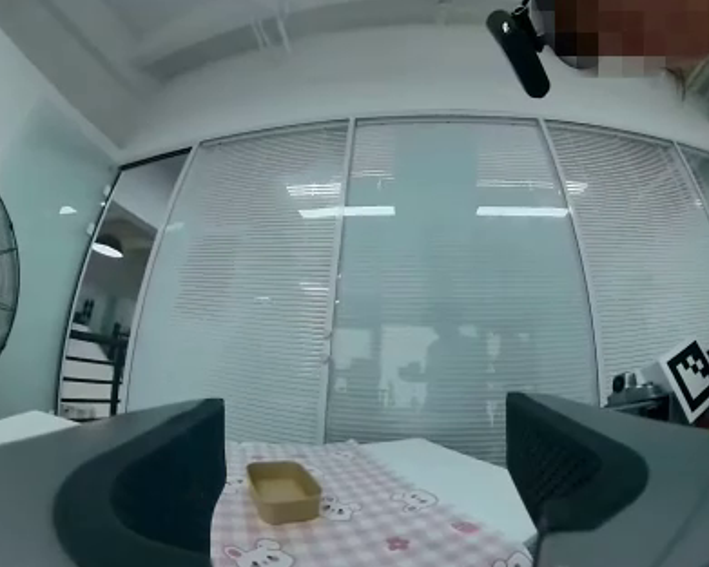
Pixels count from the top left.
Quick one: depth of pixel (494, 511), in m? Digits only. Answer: 0.385
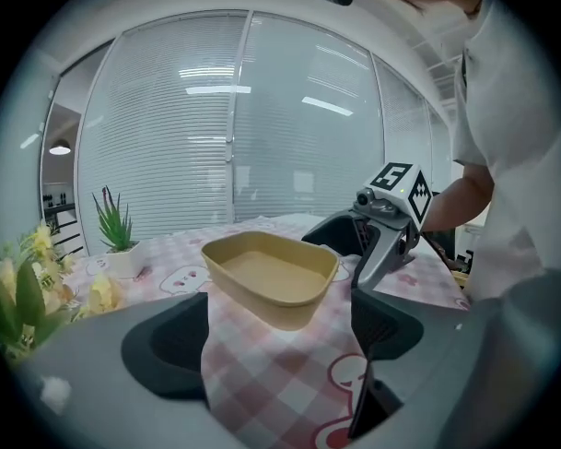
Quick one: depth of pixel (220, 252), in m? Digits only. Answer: 0.210
